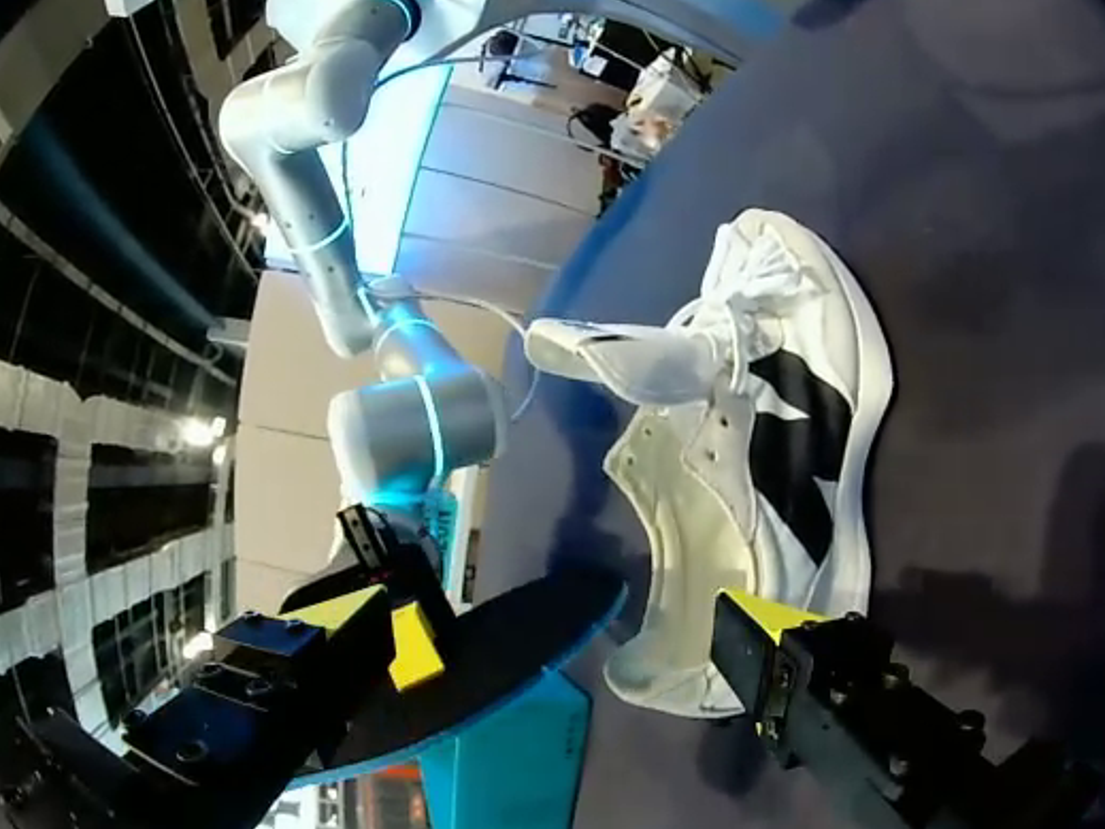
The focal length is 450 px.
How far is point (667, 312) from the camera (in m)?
0.42
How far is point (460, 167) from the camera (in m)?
2.28
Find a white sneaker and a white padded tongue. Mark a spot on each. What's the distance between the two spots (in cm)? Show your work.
White sneaker: at (763, 388), depth ≈ 18.6 cm
White padded tongue: at (646, 363), depth ≈ 16.4 cm
Offset across the image ≈ 6.0 cm
Depth offset = 18.6 - 16.4 = 2.2 cm
Straight-line distance = √(offset across the image² + depth offset²) = √(6.0² + 2.2²) = 6.4 cm
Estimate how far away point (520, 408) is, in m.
0.89
